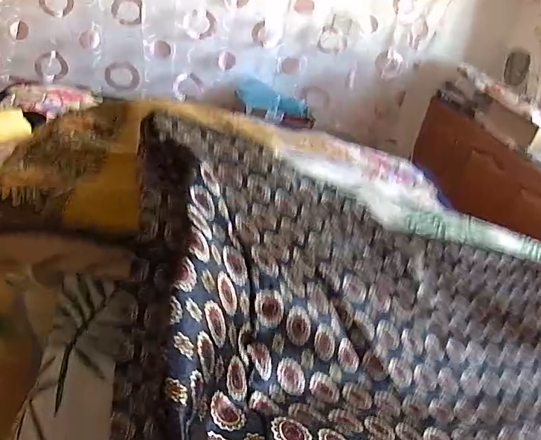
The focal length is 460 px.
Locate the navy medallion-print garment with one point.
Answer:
(417, 365)

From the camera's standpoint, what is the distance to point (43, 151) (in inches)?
11.04

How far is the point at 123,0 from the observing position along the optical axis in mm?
1735

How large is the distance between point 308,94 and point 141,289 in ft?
6.636

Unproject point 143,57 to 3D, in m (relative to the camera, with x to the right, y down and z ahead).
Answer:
(-0.511, -0.731, 1.880)

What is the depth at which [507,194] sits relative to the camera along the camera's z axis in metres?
1.724

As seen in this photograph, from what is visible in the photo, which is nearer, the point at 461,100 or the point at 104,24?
the point at 104,24

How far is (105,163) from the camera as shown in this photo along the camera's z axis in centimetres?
26.9

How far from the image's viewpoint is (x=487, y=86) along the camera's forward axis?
1.866 metres

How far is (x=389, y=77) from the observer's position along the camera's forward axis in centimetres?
212.5

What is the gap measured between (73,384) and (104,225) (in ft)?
0.281

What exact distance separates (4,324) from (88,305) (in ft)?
1.044

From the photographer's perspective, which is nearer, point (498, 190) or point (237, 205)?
point (237, 205)

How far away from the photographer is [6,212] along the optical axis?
0.713ft

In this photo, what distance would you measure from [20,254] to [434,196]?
1.436 m

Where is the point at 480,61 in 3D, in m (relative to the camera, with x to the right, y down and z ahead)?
(1.121, -0.881, 2.158)

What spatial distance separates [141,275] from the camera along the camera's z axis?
21.7 centimetres

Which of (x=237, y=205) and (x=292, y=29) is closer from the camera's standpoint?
(x=237, y=205)
